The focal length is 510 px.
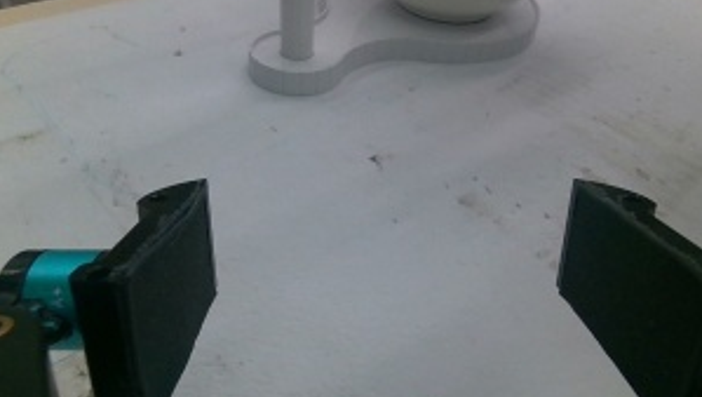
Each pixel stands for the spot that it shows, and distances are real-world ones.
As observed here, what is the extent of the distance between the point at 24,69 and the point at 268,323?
233mm

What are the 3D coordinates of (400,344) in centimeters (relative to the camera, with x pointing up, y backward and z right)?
(-5.4, -19.0, 1.8)

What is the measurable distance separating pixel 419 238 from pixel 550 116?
14.0 cm

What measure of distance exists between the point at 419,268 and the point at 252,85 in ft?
0.526

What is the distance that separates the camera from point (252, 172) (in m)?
0.252

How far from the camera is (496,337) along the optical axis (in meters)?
0.195

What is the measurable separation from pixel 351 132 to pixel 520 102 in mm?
115

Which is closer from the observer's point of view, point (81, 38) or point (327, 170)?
point (327, 170)

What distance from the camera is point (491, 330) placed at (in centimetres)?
19.8

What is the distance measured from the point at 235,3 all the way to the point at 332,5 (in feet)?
0.255

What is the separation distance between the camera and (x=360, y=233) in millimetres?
228

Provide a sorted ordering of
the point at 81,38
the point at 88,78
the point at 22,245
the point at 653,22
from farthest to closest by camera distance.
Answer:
the point at 653,22
the point at 81,38
the point at 88,78
the point at 22,245

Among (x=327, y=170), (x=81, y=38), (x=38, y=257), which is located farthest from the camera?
(x=81, y=38)

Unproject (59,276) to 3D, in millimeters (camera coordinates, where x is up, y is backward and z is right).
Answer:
(-12, -76, -44)

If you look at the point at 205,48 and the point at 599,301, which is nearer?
the point at 599,301

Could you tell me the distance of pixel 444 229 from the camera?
9.24 inches

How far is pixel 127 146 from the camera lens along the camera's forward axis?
25.7cm

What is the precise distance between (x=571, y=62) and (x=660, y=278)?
0.328m

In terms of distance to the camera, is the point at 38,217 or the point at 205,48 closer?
the point at 38,217

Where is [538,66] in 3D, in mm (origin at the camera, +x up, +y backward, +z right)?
(91, -357, 130)

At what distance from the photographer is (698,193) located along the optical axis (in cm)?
27.0

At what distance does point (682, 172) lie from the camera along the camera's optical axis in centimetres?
28.3

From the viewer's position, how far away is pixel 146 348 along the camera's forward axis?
7.4 cm
